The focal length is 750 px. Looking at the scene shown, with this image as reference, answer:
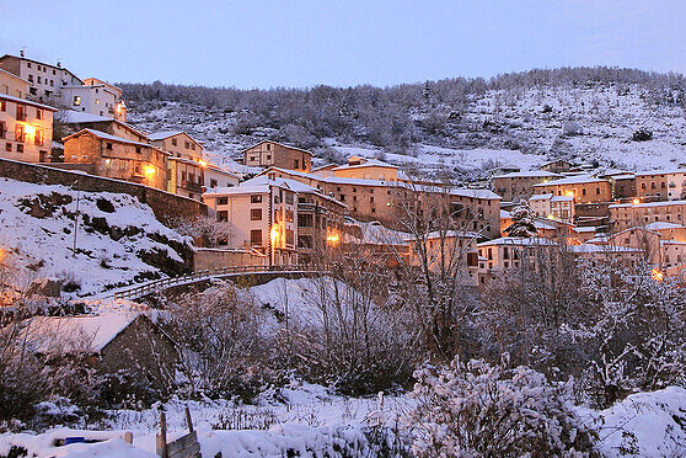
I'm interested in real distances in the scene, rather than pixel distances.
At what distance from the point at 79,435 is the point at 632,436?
314 inches

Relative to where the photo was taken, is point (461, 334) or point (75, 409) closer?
point (75, 409)

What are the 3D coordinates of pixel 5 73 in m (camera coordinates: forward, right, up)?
(77.45, -32.86, 15.55)

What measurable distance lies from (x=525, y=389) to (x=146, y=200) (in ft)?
165

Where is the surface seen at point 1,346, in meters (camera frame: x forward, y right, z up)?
(17.24, -7.11, -2.41)

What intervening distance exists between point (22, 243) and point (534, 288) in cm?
2853

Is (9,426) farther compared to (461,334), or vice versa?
(461,334)

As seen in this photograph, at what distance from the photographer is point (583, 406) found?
50.3ft

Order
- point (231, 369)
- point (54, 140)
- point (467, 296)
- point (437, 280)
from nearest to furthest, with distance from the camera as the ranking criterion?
point (231, 369)
point (437, 280)
point (467, 296)
point (54, 140)

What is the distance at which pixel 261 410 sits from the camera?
1978cm

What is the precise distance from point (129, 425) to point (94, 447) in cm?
758

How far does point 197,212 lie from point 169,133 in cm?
1895

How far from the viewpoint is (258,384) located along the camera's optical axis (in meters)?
23.9

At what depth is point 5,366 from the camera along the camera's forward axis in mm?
16959

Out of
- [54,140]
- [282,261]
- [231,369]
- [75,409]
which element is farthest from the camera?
[54,140]

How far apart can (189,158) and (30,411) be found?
2443 inches

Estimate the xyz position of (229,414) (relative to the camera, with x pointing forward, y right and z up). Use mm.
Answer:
(18404, -2550, -4252)

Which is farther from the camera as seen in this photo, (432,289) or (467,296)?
(467,296)

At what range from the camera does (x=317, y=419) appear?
17.1 m

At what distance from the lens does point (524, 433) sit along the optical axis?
31.0ft

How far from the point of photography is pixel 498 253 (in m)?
73.4

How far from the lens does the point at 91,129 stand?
65.8 metres

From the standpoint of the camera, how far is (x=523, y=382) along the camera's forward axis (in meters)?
9.77
